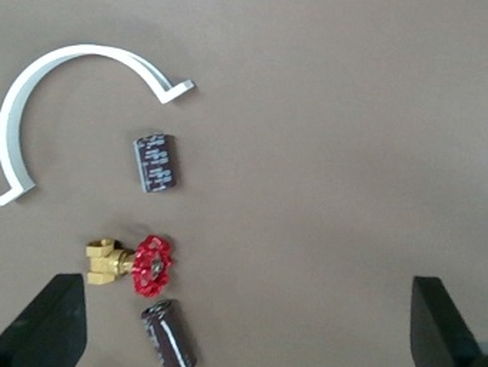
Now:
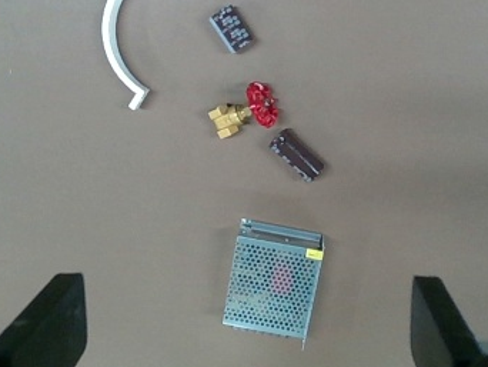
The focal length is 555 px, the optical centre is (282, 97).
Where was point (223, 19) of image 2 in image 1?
[149, 150]
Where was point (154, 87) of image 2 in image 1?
[42, 185]
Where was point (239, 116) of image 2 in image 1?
[119, 267]
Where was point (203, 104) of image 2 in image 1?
[88, 229]
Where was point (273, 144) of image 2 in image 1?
[147, 315]
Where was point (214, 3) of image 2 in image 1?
[150, 123]
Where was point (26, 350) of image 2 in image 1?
on the gripper
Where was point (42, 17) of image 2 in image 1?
out of view
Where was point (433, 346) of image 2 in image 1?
on the gripper
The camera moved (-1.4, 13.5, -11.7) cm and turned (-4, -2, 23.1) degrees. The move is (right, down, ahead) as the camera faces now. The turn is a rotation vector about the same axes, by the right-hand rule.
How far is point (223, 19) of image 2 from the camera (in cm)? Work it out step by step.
Match in image 1: (149, 150)
Lens distortion: small
Without the rotation = (149, 150) rotated by (4, 2, -23.1) degrees = (193, 155)
Parallax in y = 155 - 19 = 136 px
Pixels from centre = 155 - 97 = 58 px
Depth = (focal length * move down - pixels from centre * move ahead) / parallax = (555 * 13.5 - 58 * (-11.7)) / 136 = (7492.5 - (-678.6)) / 136 = 8171.1 / 136 = 60.1 cm
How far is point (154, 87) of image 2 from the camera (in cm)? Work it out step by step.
Match in image 1: (42, 185)
Lens distortion: small
Without the rotation = (42, 185) rotated by (4, 2, -23.1) degrees = (112, 226)
Parallax in y = 226 - 87 = 139 px
Pixels from centre = 226 - 97 = 129 px
Depth = (focal length * move down - pixels from centre * move ahead) / parallax = (555 * 13.5 - 129 * (-11.7)) / 139 = (7492.5 - (-1509.3)) / 139 = 9001.8 / 139 = 64.8 cm
